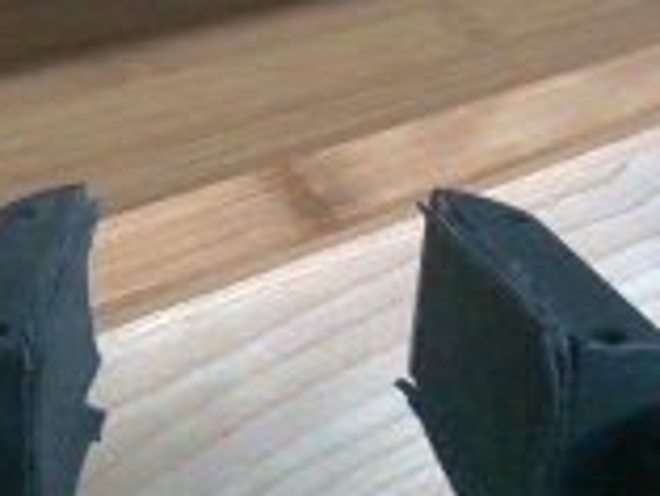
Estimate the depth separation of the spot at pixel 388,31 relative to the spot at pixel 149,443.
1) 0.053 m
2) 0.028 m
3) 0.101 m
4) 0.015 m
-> 3
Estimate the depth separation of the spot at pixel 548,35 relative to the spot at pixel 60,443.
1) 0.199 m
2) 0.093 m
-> 1
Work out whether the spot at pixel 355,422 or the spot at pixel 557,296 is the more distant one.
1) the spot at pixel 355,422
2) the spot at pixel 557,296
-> 1
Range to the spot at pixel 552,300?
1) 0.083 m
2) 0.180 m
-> 1
